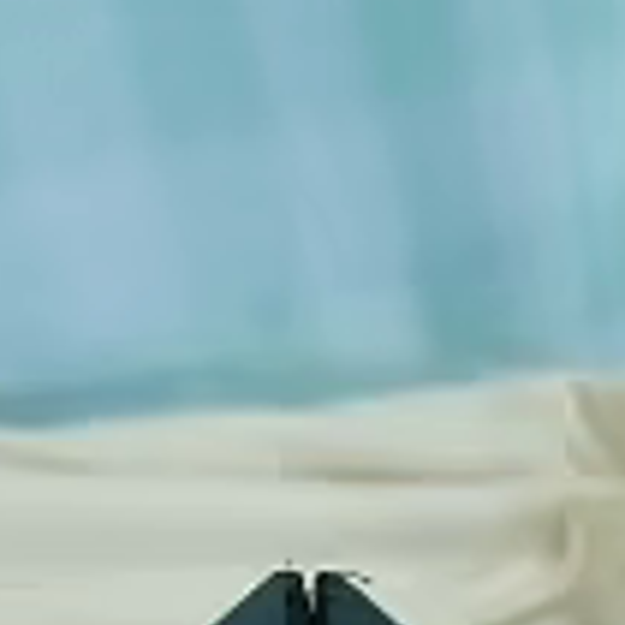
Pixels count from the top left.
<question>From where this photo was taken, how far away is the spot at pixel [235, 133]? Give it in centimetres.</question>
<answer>36.1 centimeters</answer>
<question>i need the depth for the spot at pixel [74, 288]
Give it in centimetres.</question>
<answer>33.4 centimeters</answer>
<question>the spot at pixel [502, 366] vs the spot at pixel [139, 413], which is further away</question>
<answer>The spot at pixel [502, 366]</answer>
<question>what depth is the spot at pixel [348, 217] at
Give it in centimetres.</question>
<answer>38.9 centimeters</answer>
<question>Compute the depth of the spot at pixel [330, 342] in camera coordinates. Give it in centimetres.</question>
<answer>38.9 centimeters</answer>
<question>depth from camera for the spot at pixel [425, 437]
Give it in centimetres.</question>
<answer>41.4 centimeters</answer>
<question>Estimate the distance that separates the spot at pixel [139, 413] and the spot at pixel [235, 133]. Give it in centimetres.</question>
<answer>7.4 centimeters</answer>
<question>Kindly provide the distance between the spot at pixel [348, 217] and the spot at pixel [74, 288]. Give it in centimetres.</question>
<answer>8.8 centimeters</answer>
